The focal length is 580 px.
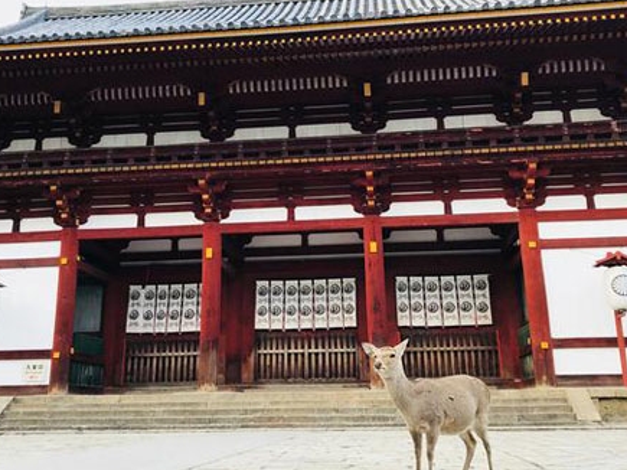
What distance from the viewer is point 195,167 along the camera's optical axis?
487 inches

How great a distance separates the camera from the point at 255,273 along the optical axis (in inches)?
595

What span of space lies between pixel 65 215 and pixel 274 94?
5543 mm

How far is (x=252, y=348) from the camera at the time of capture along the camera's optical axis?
1460cm

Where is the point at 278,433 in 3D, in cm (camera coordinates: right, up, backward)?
(-55, -313, -915)

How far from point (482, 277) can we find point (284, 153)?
604 cm

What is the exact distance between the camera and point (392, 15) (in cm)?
1127

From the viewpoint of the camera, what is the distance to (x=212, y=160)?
40.9ft

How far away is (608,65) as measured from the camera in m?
12.3

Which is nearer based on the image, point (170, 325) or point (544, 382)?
point (544, 382)

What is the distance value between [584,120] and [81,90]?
11441mm

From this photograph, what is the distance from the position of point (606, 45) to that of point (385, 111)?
4.67 m

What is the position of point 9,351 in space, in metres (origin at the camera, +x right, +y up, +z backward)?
(-6.69, -2.55, -12.56)

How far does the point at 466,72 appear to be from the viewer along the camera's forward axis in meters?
12.9

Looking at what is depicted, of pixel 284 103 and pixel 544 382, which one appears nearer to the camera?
pixel 544 382

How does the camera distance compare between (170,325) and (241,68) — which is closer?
(241,68)

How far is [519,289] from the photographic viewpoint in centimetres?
1428

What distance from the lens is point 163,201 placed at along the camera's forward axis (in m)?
13.5

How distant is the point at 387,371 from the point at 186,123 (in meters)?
11.4

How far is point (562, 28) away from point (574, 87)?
2.14m

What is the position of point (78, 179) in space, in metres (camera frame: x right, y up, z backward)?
(-5.15, 1.22, -12.52)
